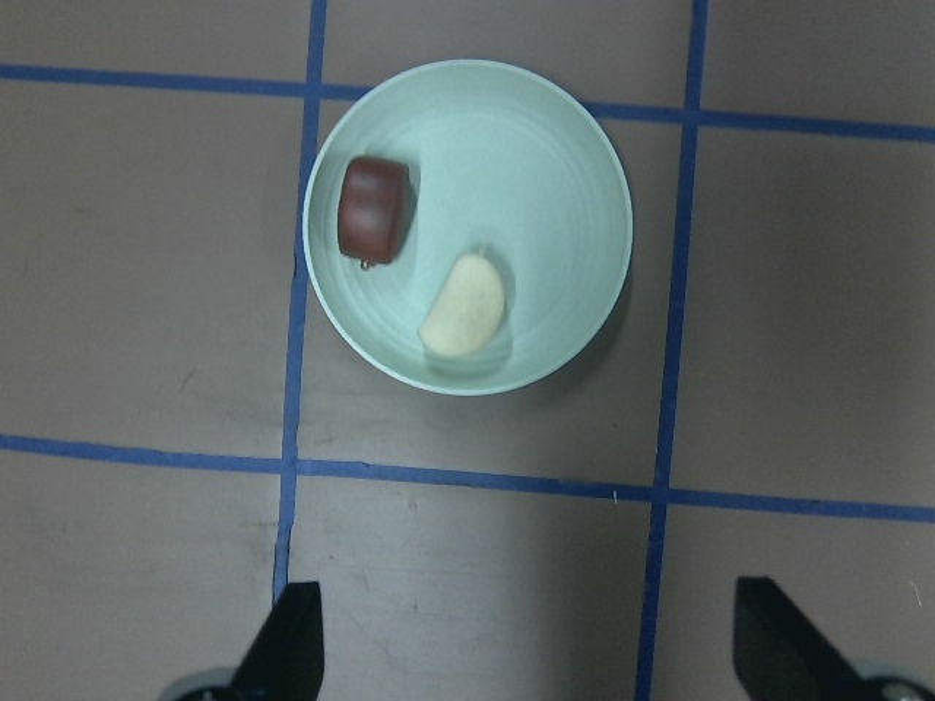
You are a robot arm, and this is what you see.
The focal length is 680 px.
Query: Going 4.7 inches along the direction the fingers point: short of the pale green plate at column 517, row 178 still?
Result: yes
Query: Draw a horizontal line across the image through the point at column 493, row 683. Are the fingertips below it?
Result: no
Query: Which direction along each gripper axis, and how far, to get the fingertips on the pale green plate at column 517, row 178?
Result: right by 0.7 inches / up by 5.5 inches / forward by 11.2 inches
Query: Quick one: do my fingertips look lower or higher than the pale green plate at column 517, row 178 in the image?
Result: lower
